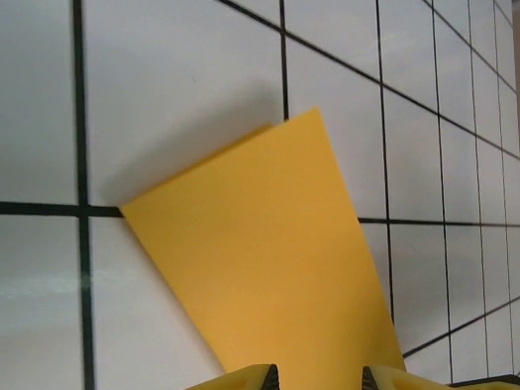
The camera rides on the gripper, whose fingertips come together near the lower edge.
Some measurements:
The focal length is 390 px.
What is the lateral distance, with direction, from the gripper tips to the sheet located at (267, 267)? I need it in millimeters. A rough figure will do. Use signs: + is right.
-23
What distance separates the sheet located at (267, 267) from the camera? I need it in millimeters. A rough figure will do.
178
